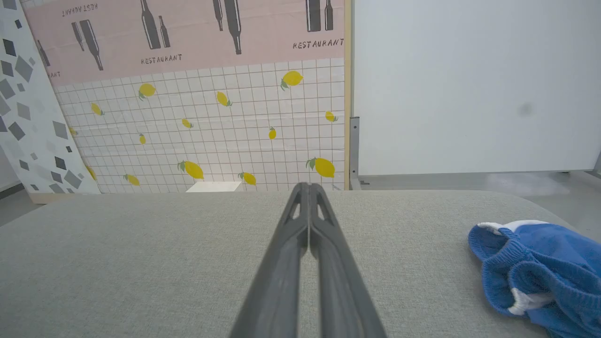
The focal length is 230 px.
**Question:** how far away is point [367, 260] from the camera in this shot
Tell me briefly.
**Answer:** From where the picture was taken, point [367, 260] is about 27.4 cm away.

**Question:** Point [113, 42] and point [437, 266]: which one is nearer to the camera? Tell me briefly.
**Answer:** Of point [437, 266] and point [113, 42], the one nearer the lens is point [437, 266].

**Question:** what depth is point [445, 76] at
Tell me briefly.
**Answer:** The estimated depth of point [445, 76] from the camera is 87.6 cm.

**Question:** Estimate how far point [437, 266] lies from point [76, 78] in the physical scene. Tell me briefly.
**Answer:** Point [76, 78] and point [437, 266] are 135.5 cm apart.

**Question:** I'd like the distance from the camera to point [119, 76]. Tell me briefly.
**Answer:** Point [119, 76] lies at roughly 89.5 cm from the camera.

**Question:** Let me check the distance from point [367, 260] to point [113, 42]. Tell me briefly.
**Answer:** In the real scene, point [367, 260] and point [113, 42] are separated by 113.0 cm, point to point.

